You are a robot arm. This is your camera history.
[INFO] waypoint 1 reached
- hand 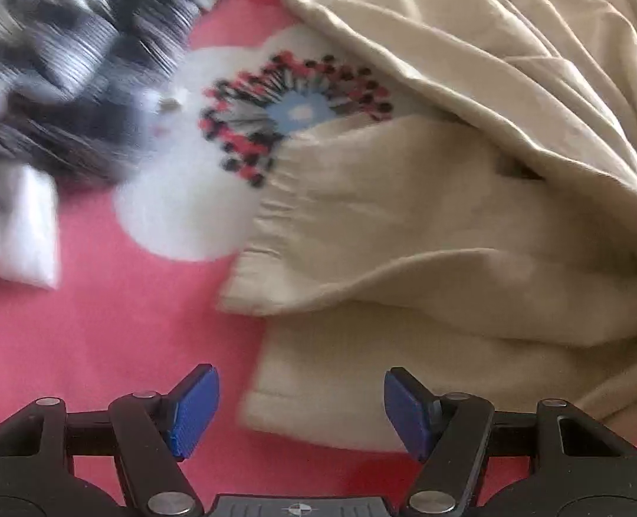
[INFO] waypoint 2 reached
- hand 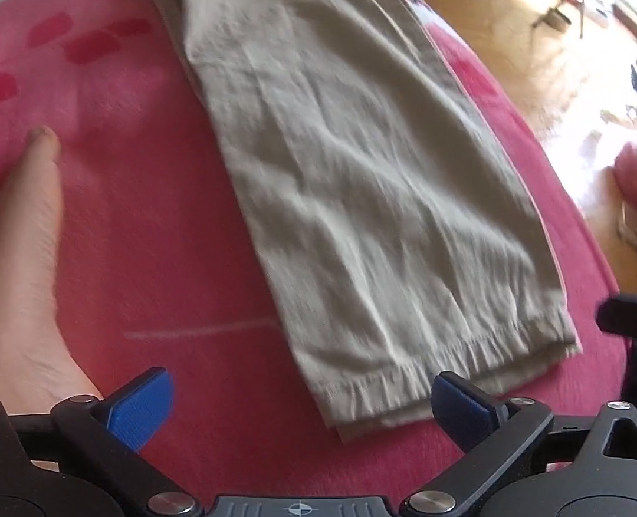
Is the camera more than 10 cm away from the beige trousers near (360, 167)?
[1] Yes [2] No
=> 1
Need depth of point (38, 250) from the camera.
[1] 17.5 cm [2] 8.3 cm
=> 1
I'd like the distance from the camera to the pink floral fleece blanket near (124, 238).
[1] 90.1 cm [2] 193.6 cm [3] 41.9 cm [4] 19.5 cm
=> 4
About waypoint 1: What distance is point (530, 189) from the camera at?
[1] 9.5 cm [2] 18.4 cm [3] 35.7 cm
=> 2
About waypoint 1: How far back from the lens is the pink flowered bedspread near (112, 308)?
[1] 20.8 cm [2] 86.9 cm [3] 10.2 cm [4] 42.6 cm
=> 1
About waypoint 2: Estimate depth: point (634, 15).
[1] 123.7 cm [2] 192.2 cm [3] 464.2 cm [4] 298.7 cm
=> 2
